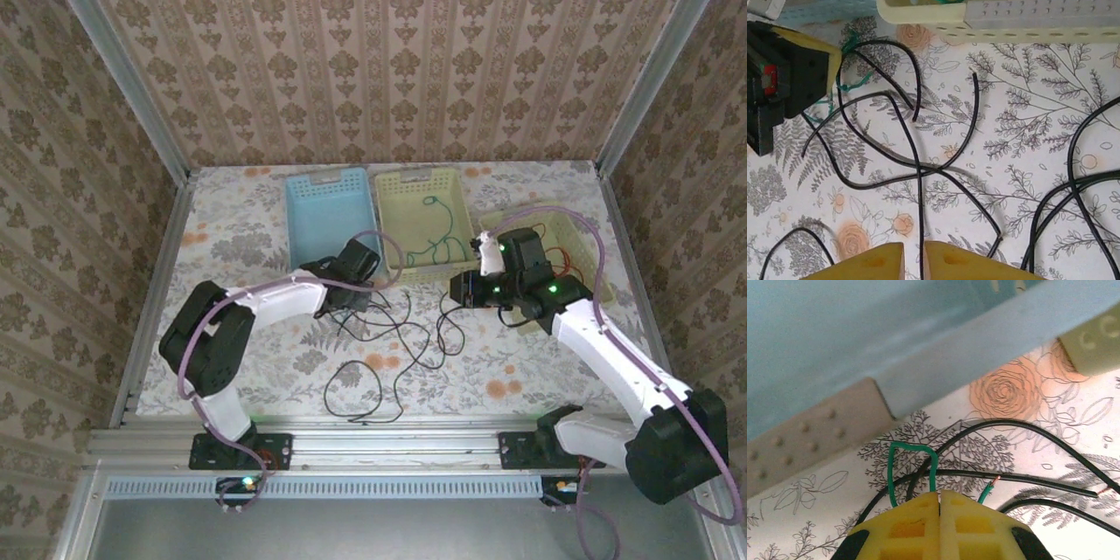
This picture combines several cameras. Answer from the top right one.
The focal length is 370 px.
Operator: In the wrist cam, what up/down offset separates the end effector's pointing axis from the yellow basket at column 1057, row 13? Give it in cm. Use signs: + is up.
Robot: +4.6
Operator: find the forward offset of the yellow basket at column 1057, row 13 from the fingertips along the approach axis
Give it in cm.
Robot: 9.9
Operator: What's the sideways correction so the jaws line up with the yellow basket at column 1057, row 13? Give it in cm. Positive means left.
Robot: -6.7
